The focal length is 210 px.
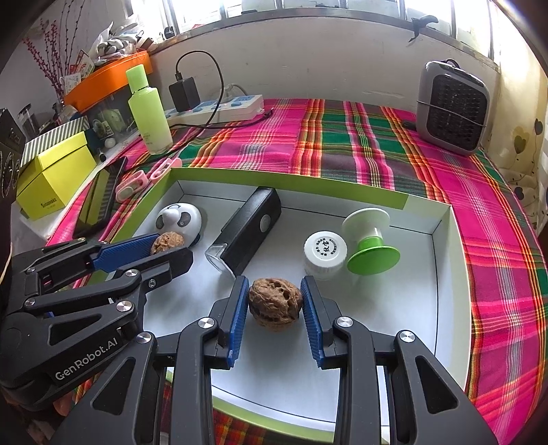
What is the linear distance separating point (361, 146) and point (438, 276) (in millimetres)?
172

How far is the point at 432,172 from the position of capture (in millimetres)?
188

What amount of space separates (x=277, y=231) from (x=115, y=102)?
0.53m

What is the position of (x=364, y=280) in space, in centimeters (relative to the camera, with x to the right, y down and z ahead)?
(6.1, 3.3, 12.6)

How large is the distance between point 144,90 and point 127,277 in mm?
288

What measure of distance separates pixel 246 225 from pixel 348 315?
84 mm

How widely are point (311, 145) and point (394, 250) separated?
0.17m

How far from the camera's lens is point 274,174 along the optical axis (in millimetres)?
150

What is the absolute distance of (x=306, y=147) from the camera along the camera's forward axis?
0.23m

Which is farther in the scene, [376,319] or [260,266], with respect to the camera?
[260,266]

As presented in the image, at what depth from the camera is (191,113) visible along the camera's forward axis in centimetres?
33.0

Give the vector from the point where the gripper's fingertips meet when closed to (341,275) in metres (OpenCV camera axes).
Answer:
(0.044, -0.007, 0.002)

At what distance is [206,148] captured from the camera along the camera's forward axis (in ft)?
0.85

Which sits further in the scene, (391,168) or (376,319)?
(391,168)

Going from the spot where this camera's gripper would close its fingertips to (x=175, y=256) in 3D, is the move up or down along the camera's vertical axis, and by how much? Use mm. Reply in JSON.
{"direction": "up", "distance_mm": 20}

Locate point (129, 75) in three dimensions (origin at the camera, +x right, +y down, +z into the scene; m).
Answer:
(-0.206, -0.223, 0.188)

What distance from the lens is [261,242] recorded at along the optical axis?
5.92 inches

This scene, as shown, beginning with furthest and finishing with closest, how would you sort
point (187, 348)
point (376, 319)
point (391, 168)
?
point (391, 168)
point (376, 319)
point (187, 348)

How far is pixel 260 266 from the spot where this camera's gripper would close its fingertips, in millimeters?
21

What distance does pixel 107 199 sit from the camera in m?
0.22

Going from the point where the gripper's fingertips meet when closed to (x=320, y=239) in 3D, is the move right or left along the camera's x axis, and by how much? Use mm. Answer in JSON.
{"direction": "right", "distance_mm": 29}

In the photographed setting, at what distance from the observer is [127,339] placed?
6.1cm

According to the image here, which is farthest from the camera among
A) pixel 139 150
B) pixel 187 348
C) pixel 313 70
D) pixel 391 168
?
pixel 313 70

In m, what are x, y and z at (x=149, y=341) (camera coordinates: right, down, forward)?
(-0.047, 0.043, 0.062)

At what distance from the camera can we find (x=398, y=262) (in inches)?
5.08

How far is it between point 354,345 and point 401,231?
0.376 ft

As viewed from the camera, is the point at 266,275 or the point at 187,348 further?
the point at 266,275
